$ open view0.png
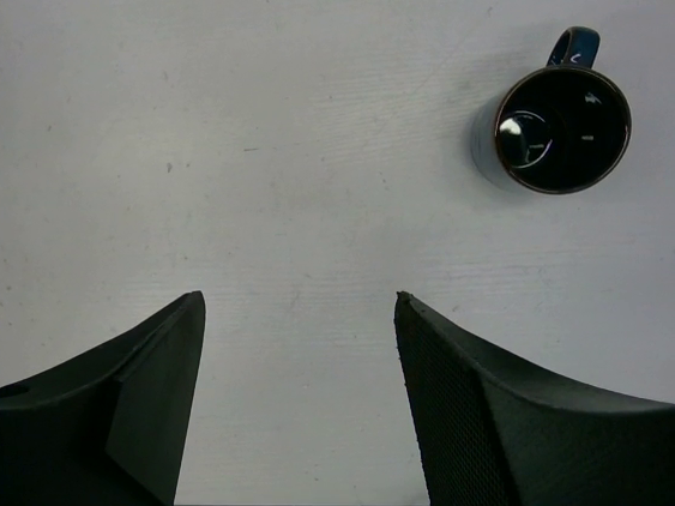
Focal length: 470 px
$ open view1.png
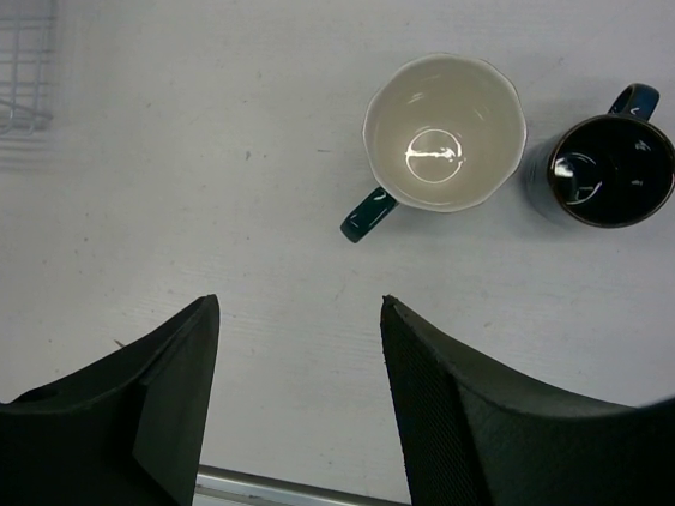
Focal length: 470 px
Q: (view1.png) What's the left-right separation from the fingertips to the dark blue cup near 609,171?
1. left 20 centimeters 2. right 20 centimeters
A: 2. right 20 centimeters
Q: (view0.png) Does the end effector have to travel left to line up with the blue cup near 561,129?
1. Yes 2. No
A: 2. No
